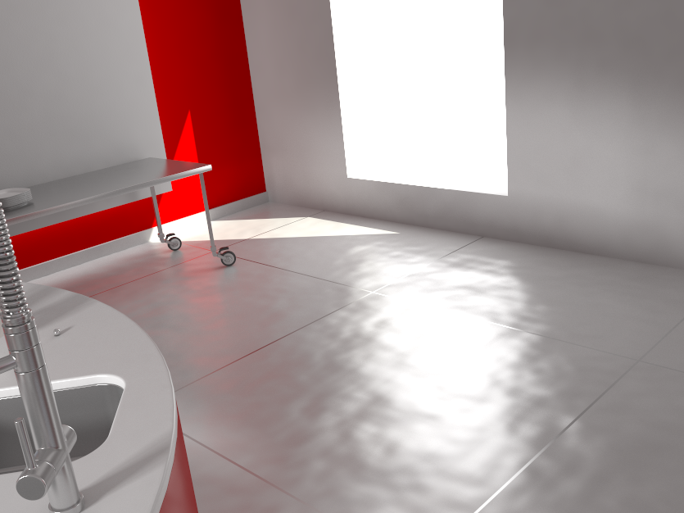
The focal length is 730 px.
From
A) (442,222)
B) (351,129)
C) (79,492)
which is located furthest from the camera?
(351,129)

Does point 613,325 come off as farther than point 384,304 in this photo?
No

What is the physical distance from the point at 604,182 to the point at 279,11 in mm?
2796

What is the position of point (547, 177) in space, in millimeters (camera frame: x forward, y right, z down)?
(4348, 1229, -472)

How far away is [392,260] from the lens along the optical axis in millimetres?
4559

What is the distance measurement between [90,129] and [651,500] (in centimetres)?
393

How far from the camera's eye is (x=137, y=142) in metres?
4.99

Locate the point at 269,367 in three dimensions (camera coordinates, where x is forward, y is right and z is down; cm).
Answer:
(334, -34, 51)

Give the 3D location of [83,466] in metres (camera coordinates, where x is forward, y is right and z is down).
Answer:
(1.16, -0.41, 0.34)

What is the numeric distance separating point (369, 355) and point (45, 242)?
8.95 ft

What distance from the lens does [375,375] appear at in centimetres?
317

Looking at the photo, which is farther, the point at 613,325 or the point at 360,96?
the point at 360,96

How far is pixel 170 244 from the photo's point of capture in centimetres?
518

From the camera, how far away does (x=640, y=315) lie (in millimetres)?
3467

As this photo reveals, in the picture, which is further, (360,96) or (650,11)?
(360,96)

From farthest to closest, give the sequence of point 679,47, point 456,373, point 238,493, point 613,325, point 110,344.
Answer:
point 679,47 → point 613,325 → point 456,373 → point 238,493 → point 110,344

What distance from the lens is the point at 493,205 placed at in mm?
4681

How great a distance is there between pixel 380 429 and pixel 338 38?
3.33 m

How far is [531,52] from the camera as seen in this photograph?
4182 millimetres

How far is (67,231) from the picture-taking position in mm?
5045

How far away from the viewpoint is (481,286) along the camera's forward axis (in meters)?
4.01

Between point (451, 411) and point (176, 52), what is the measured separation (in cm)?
376

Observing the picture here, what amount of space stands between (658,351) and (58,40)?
3.83 m
